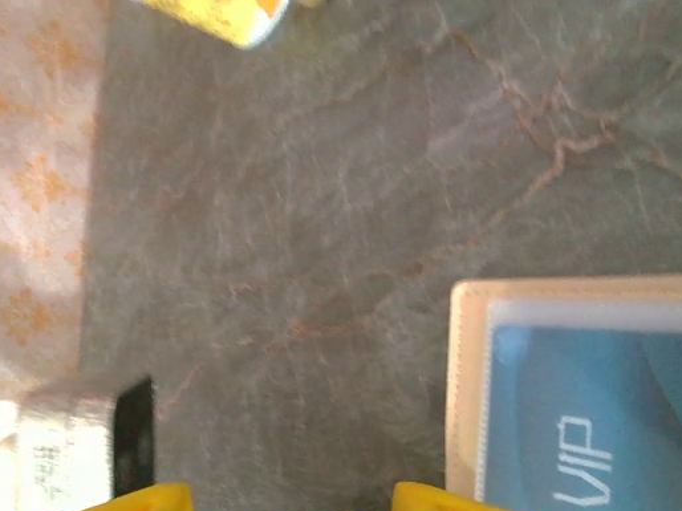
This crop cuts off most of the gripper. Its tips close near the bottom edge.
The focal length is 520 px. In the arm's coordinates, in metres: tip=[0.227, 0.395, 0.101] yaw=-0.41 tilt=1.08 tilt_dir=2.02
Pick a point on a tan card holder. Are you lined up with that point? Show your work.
Tan card holder: pixel (680, 290)
Where the gripper would land, going straight down: (518, 472)
Offset right in the picture ≈ 0.038 m
Offset up in the picture ≈ 0.044 m
Picture right, in the arm's axes = (cos(yaw), sin(yaw)) = (cos(-0.41), sin(-0.41)) = (0.917, -0.399)
Picture up, in the arm's axes = (-sin(yaw), cos(yaw)) = (0.399, 0.917)
Move = offset right · picture right + offset up · picture up = 0.038 · (0.917, -0.399) + 0.044 · (0.399, 0.917) = (0.052, 0.025) m
Target = tip + move = (0.227, 0.395) + (0.052, 0.025) = (0.279, 0.420) m
Length of the move = √(0.052² + 0.025²) = 0.058 m
Lined up (within 0.02 m)? 0.058 ≥ 0.02, so no
